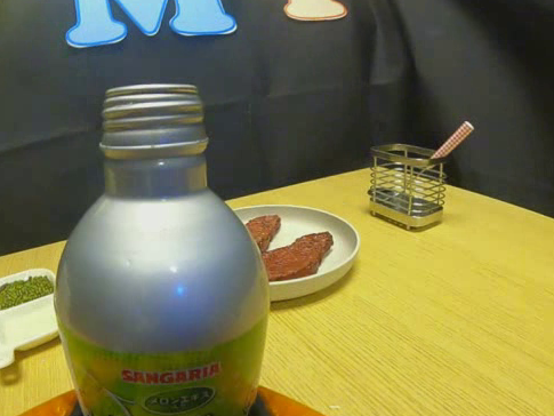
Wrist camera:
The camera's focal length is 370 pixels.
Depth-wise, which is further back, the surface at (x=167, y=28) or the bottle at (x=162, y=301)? surface at (x=167, y=28)
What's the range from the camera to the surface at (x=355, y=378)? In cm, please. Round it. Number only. 21
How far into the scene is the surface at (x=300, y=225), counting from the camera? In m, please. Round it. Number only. 0.43
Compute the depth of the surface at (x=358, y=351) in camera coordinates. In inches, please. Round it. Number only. 9
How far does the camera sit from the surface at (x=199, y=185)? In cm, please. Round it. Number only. 9
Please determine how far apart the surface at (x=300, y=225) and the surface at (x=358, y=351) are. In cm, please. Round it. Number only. 22
